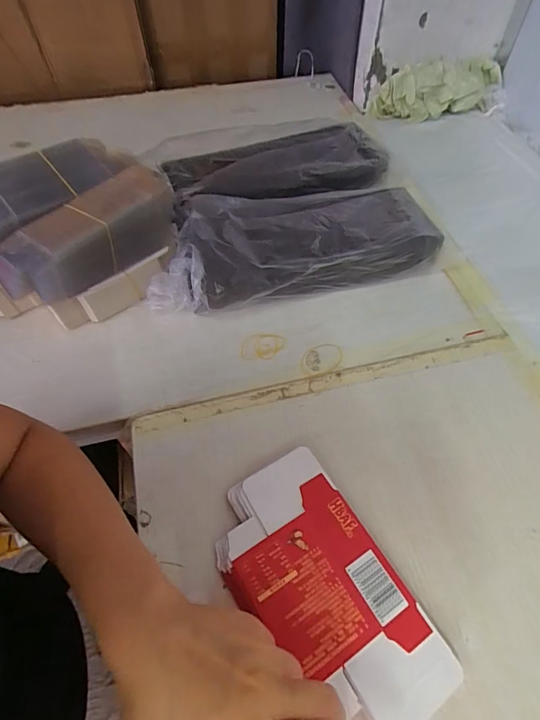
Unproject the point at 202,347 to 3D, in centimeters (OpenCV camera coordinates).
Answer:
(-7.5, -1.4, 45.1)

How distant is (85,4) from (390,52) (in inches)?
22.23

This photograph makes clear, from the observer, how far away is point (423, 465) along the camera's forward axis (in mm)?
368

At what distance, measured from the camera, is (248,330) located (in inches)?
18.23

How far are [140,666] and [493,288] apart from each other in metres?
0.51

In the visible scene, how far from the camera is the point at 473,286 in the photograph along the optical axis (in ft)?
1.62

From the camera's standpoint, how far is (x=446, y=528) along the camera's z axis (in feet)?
1.12

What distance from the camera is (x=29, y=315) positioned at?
476mm

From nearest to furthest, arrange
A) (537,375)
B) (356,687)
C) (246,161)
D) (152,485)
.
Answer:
(356,687) → (152,485) → (537,375) → (246,161)

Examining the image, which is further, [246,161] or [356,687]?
[246,161]

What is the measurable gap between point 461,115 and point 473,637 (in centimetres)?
78.7

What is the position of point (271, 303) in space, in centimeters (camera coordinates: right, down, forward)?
(0.2, -6.8, 47.8)

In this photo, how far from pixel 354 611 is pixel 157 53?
0.99m

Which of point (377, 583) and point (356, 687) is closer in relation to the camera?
point (356, 687)

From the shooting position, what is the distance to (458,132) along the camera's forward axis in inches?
27.13

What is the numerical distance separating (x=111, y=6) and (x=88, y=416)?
80.0cm

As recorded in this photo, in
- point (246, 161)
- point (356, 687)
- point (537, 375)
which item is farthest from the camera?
point (246, 161)

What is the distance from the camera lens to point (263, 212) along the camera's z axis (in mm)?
468

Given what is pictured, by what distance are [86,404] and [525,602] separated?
0.43 m

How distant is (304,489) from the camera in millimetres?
348

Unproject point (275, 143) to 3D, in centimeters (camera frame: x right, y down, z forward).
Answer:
(0.9, -31.2, 57.8)

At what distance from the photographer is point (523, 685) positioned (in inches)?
11.20
